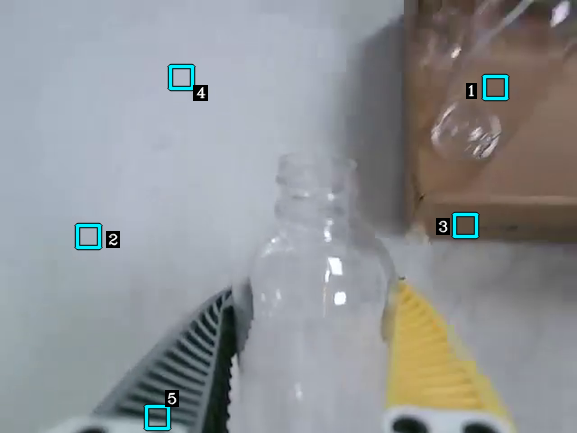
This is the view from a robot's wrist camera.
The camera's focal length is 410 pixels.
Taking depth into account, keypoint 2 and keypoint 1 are 25.5 cm apart.
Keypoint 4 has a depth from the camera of 26.5 cm.
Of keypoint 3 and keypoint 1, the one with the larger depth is keypoint 1.
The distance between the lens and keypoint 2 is 24.7 cm.
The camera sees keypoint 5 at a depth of 9.5 cm.
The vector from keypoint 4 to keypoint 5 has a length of 22.3 cm.
